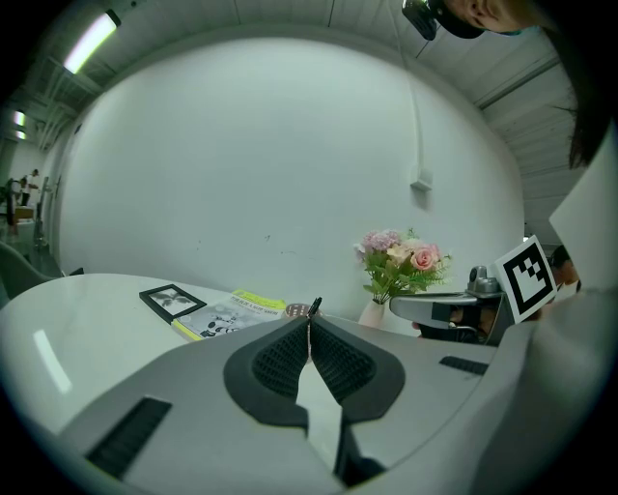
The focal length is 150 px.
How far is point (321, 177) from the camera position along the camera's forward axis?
469 mm

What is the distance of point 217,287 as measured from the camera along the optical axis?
18.17 inches

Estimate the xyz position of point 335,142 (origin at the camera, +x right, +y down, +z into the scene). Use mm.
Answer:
(97, -384, 465)

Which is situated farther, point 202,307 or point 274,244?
point 274,244

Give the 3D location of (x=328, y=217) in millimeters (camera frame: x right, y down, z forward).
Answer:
(66, -100, 479)

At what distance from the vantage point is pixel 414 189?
0.505 m

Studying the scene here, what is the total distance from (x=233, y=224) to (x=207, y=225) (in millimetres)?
102

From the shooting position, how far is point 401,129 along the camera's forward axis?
48.5 cm

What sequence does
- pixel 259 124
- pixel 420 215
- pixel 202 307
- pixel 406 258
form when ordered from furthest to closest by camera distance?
pixel 420 215
pixel 259 124
pixel 202 307
pixel 406 258

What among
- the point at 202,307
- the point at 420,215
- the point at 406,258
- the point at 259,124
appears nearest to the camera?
the point at 406,258

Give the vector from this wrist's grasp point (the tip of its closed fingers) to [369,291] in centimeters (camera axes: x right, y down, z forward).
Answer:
(14.6, 6.1, 23.9)

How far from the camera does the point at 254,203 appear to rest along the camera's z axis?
456 mm

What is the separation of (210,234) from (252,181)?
233 millimetres

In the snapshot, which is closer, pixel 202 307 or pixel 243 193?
pixel 202 307

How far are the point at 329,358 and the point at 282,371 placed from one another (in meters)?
0.031

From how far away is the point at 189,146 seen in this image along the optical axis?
0.419 metres

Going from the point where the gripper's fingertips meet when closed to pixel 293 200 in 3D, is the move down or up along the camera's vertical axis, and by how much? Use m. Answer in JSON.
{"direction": "up", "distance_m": 0.206}

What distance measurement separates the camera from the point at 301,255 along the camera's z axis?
480 millimetres

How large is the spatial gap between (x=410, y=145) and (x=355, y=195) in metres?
0.397

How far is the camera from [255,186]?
45.3 centimetres

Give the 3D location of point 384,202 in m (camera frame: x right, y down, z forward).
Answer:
(0.281, -0.165, 0.495)

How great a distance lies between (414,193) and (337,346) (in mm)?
662

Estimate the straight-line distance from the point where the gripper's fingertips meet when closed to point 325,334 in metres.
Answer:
0.025

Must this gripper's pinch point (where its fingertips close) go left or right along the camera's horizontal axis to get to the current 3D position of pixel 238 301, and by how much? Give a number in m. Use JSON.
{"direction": "left", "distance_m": 0.218}

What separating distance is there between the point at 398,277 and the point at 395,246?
0.241 feet

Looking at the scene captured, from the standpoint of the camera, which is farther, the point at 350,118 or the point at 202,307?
the point at 350,118

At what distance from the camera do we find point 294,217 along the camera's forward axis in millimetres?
470
